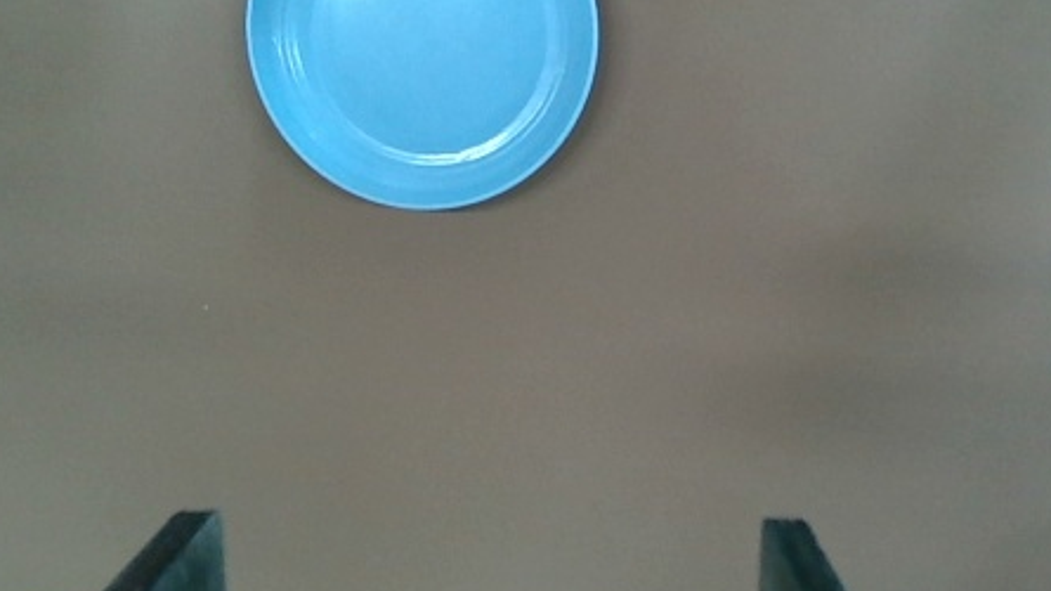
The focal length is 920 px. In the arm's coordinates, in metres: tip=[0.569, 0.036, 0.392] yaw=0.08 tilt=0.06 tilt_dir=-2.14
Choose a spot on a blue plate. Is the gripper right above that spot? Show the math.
Blue plate: pixel (423, 27)
Going straight down, the gripper lands at: (560, 198)
Offset right in the image ~ -0.078 m
Offset up in the image ~ 0.103 m
Image right, in the arm's axes = (cos(yaw), sin(yaw)) = (cos(0.08), sin(0.08)) = (0.997, 0.080)
Image up, in the arm's axes = (-sin(yaw), cos(yaw)) = (-0.080, 0.997)
Move = offset right * image right + offset up * image up = -0.078 * (0.997, 0.080) + 0.103 * (-0.080, 0.997) = (-0.086, 0.096) m
New position = tip + move = (0.569, 0.036) + (-0.086, 0.096) = (0.483, 0.132) m
Distance to move = sqrt((-0.086)**2 + 0.096**2) = 0.129 m
Lined up (within 0.02 m)? 0.129 >= 0.02, so no
